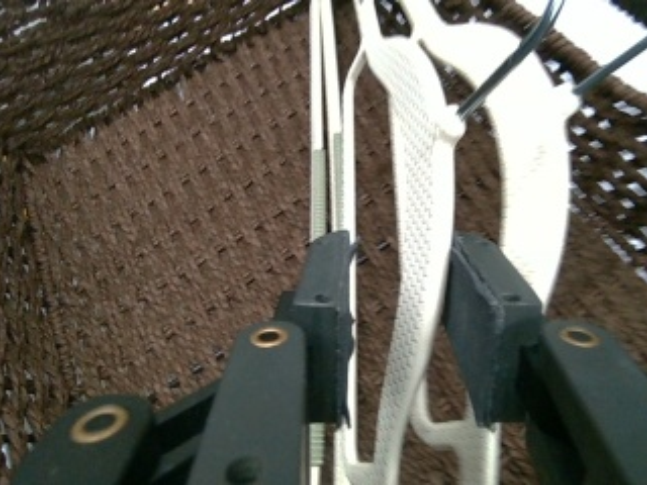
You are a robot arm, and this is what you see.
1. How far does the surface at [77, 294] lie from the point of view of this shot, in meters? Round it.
approximately 0.24 m
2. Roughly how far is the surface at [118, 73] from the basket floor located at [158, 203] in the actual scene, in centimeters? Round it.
approximately 9 cm
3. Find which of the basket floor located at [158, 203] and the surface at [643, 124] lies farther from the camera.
the basket floor located at [158, 203]
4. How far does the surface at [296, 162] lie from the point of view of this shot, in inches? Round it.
approximately 10 in
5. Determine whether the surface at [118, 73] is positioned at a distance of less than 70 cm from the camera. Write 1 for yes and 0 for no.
1
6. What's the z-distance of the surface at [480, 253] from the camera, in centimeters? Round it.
approximately 9 cm
